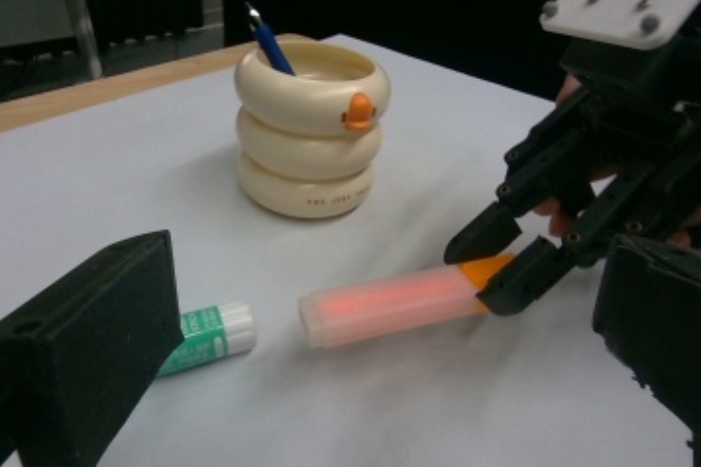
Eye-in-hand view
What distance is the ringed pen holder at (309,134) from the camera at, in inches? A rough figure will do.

I'd estimate 10 in.

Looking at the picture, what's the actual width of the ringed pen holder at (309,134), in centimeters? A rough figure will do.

roughly 10 cm

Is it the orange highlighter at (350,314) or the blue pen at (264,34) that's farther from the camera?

The blue pen is more distant.

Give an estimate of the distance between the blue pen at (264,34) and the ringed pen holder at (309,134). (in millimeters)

~75 mm

